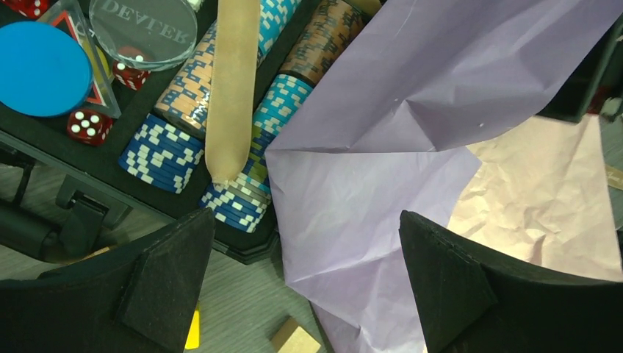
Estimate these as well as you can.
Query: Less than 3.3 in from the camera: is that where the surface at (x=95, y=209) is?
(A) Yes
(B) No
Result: (B)
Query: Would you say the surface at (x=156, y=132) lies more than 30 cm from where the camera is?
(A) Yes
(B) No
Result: (B)
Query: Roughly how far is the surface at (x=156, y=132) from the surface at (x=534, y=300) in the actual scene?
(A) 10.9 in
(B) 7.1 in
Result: (B)
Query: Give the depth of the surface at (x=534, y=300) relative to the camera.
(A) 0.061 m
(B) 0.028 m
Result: (A)
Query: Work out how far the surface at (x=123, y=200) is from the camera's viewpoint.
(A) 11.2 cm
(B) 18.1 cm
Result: (B)
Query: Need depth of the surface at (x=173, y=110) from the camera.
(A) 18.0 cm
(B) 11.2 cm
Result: (A)
